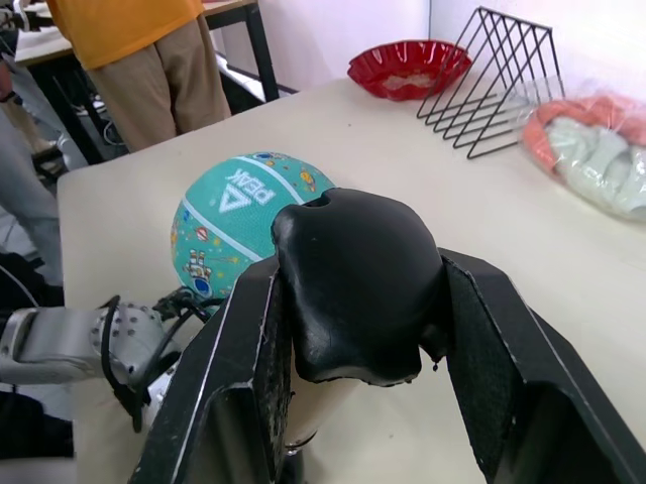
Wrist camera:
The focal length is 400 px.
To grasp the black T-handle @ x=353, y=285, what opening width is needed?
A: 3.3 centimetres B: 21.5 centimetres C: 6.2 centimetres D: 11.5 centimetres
A
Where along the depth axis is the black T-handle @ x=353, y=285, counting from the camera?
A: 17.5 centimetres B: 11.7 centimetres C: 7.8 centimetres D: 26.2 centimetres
C
